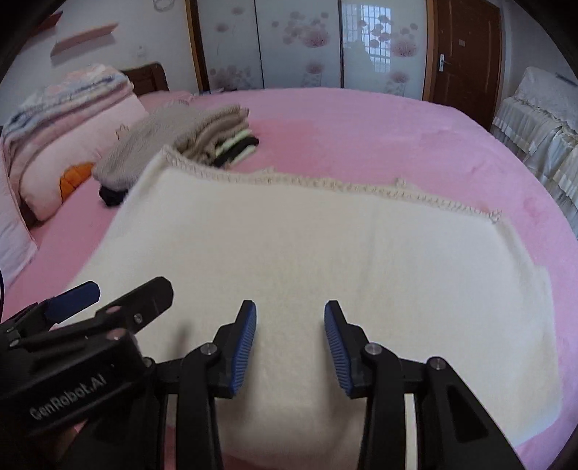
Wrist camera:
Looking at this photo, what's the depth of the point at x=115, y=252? 0.229 m, roughly.
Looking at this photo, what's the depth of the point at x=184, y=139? 0.310 m, roughly.
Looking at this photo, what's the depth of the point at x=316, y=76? 1.521 m, roughly.
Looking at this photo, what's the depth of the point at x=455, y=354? 0.125 m, roughly.
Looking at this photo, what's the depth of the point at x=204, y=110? 0.432 m, roughly.
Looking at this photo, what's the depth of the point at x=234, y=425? 0.110 m, roughly.
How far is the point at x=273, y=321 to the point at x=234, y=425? Looks like 0.089 m.
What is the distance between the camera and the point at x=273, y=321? It's roughly 0.166 m from the lens.
